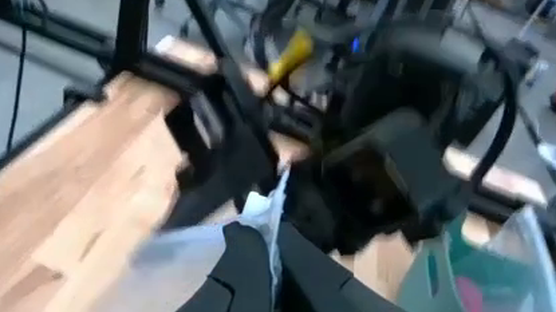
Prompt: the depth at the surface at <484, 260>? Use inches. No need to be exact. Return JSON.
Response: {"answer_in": 18}

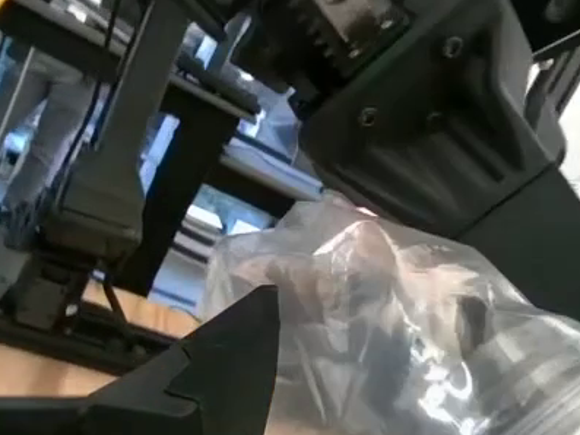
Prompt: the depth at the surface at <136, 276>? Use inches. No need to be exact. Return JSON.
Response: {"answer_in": 33}

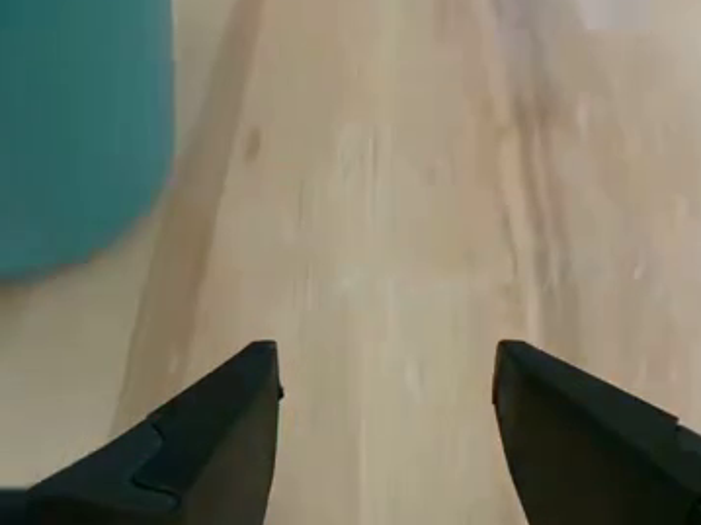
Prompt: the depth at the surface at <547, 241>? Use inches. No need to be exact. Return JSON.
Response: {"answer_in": 7}

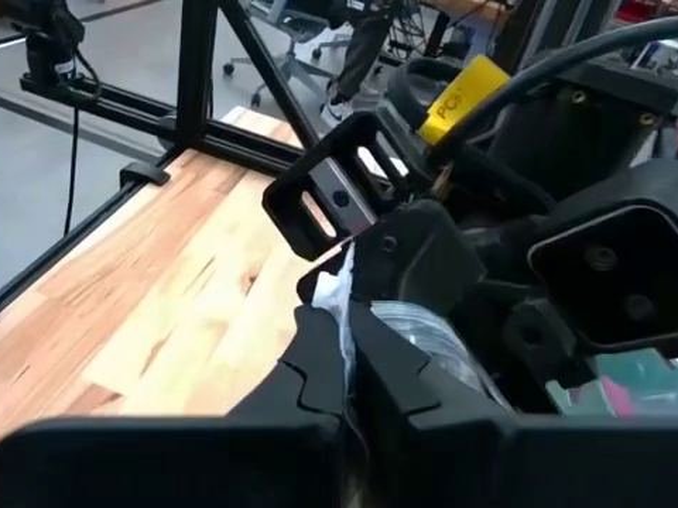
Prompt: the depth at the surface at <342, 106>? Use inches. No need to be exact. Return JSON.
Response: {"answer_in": 100}

